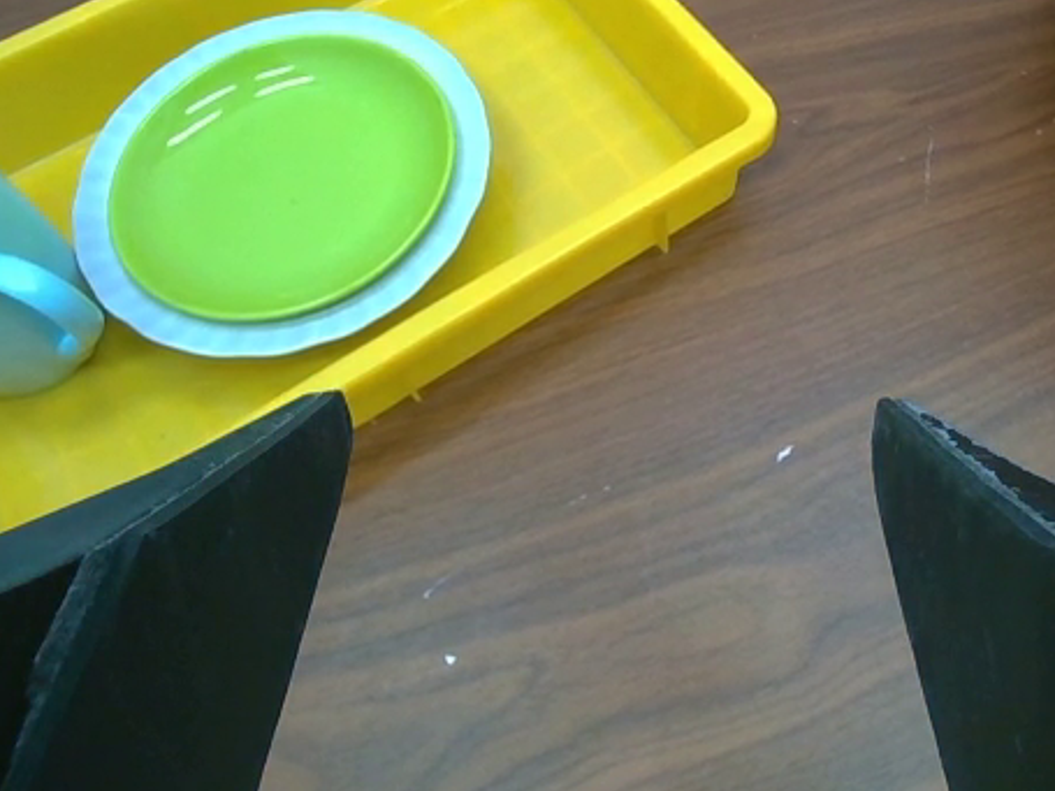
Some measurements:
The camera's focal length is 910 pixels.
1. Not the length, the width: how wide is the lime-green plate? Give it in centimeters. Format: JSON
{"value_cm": 14.8}
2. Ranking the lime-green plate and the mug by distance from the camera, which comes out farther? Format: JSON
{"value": "lime-green plate"}
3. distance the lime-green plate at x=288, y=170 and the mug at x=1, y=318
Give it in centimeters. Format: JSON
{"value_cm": 12.3}
